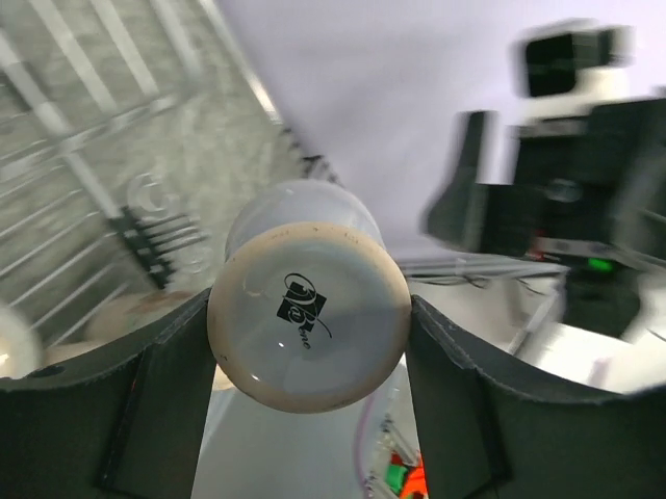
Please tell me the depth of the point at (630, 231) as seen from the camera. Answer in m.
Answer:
0.190m
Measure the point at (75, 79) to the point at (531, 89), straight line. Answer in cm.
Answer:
42.1cm
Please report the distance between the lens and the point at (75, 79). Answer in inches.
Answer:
16.0in
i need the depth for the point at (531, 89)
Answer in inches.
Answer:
10.8in
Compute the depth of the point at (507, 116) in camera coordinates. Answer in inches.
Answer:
23.5in
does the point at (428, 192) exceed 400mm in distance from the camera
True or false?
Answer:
True
